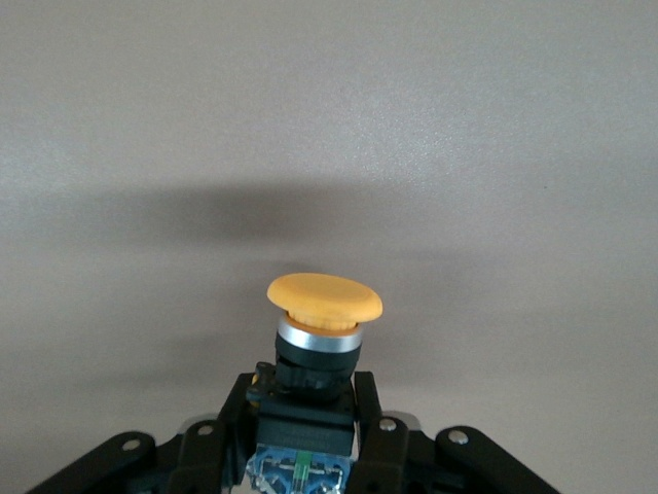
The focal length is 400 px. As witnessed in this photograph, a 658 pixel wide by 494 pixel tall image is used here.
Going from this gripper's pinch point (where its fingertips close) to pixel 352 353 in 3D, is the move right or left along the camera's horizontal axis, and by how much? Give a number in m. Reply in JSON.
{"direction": "right", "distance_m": 0.018}

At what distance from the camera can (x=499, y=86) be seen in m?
0.189

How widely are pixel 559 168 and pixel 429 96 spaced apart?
7.5 centimetres

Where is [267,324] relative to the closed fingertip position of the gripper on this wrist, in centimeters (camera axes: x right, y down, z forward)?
(-2.3, -2.0, 4.7)

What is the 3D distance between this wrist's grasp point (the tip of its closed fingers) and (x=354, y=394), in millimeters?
29

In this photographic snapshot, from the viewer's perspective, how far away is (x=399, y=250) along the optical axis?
0.203 meters

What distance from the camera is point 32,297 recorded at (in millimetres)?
207

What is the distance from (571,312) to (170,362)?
0.712 feet

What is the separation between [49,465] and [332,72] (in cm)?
26.6

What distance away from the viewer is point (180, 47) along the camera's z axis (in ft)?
0.607

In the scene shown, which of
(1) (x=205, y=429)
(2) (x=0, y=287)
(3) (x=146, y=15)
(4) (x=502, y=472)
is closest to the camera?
(4) (x=502, y=472)

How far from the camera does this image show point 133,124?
0.628 ft

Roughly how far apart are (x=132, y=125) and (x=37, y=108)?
0.046 m

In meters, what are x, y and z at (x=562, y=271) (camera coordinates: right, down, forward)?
(0.121, 0.012, 0.206)

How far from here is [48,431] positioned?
0.728ft

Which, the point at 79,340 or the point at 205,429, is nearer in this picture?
the point at 205,429

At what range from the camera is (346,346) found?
12.9cm

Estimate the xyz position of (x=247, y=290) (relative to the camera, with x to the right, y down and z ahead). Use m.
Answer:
(-0.044, 0.022, 0.207)

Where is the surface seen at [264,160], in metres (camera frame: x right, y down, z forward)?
(-0.033, -0.043, 0.195)

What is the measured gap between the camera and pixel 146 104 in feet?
0.622

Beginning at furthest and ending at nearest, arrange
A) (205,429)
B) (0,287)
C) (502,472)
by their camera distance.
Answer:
(0,287) > (205,429) > (502,472)

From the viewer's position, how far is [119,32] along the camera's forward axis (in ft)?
0.603

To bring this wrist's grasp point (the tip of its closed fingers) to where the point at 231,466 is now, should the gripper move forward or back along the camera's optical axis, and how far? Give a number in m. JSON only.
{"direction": "back", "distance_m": 0.044}

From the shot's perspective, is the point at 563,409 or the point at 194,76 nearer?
the point at 194,76

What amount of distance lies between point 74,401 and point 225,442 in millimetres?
157

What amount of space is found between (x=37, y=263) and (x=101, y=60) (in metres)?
0.108

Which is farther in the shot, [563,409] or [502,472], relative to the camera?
[563,409]
